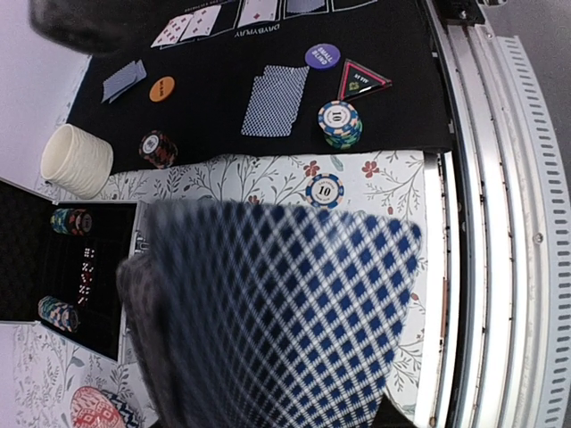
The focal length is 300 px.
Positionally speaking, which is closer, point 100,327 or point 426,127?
point 426,127

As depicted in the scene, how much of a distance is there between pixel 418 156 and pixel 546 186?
153 mm

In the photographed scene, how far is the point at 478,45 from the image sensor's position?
0.304 meters

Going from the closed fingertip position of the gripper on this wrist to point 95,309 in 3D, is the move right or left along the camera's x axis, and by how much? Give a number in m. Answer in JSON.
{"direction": "left", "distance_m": 0.253}

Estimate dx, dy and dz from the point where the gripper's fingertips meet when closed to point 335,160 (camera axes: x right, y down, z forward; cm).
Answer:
(5.6, -10.5, 22.6)

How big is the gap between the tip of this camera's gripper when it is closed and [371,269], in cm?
6.5

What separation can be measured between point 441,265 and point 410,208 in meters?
0.067

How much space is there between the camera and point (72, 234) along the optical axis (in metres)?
0.384

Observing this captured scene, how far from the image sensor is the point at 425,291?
259mm

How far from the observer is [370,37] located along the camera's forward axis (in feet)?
1.138

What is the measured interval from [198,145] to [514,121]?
0.388 metres

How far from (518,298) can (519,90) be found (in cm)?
24.5

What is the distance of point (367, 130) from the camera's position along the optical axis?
0.314 m

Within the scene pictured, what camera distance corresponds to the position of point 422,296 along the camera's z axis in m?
0.257

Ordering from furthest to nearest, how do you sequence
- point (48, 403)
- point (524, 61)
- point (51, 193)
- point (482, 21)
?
point (51, 193) > point (48, 403) > point (482, 21) > point (524, 61)

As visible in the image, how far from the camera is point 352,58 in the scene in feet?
1.135

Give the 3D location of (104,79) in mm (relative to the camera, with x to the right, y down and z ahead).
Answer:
(-362, -265, 507)

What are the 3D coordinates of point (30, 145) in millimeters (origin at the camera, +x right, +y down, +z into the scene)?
(-536, -137, 483)

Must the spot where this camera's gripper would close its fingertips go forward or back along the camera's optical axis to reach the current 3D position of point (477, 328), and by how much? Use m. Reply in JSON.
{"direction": "forward", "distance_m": 0.139}

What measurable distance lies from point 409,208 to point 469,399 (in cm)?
20.2

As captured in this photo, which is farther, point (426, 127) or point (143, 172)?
point (143, 172)

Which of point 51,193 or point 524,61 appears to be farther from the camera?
point 51,193

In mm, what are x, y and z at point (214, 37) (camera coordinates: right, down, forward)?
(-112, -284, 436)

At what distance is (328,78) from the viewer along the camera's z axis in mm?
349

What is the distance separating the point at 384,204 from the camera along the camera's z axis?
292 millimetres

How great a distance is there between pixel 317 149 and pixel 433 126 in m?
0.130

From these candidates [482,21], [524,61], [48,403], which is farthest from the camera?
[48,403]
